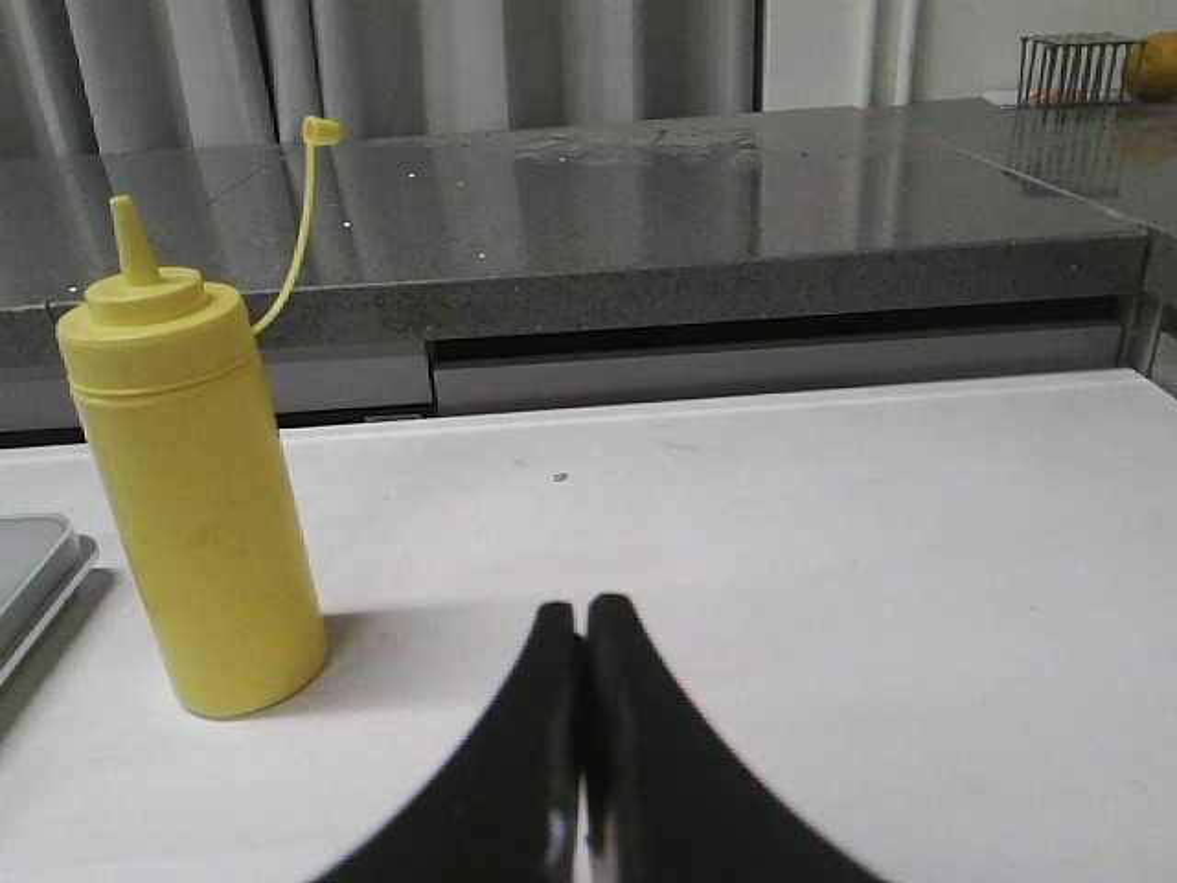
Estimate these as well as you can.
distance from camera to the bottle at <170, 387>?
12.0in.
